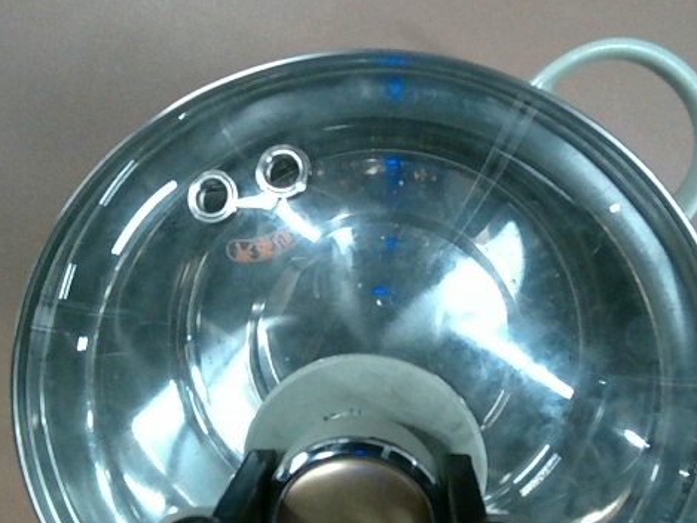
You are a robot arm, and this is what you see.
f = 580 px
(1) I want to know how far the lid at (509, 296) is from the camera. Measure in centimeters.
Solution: 20.8 centimeters
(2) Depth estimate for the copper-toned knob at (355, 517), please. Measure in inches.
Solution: 5.2 inches
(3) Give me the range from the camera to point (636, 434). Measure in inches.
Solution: 7.5 inches
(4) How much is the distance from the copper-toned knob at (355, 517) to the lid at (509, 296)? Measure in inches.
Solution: 4.2 inches
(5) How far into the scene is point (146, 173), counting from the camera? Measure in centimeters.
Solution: 18.2 centimeters
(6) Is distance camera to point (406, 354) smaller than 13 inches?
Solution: yes
